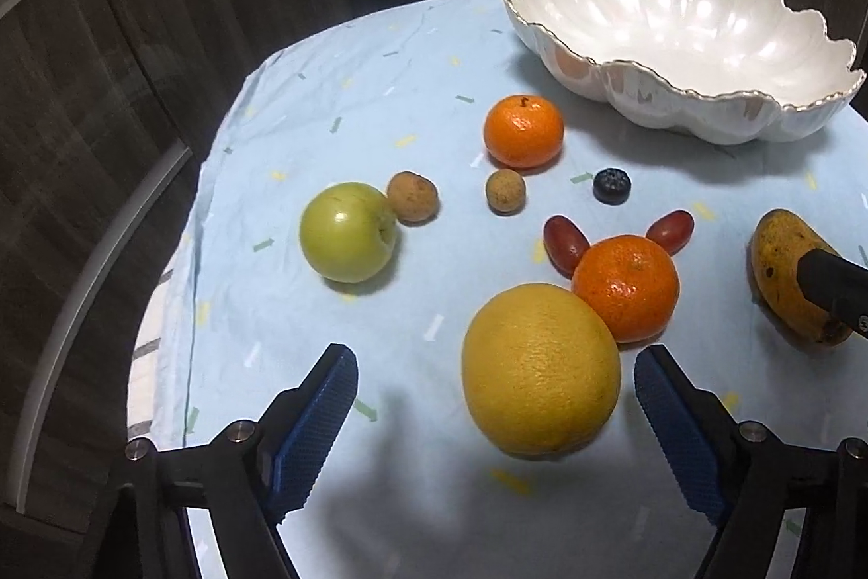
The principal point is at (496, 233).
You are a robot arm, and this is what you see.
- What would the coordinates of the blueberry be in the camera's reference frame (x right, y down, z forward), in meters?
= [0.062, -0.028, 0.209]
